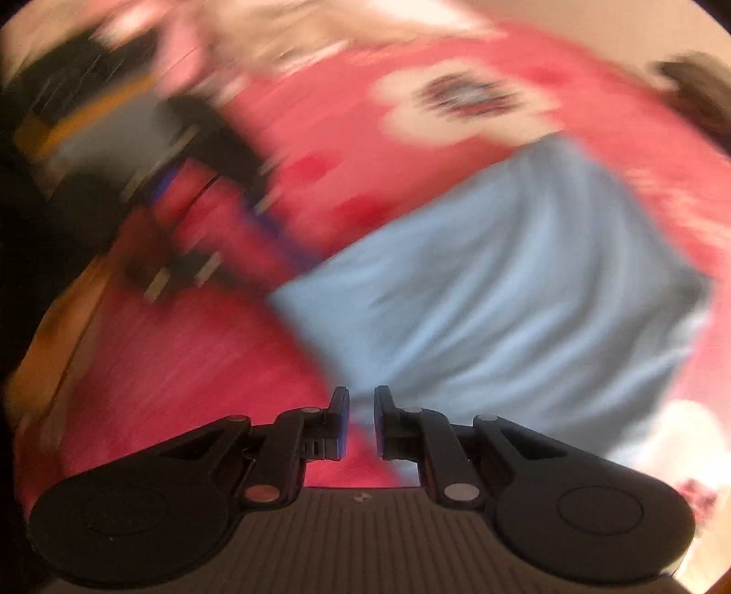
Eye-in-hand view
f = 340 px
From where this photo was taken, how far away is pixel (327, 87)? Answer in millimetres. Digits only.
427
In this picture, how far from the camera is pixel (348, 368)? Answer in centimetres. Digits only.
20.0
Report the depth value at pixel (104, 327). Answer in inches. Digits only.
10.4
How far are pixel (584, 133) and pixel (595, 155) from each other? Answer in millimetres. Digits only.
53
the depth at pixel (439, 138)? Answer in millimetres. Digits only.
330
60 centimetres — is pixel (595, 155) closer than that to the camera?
yes
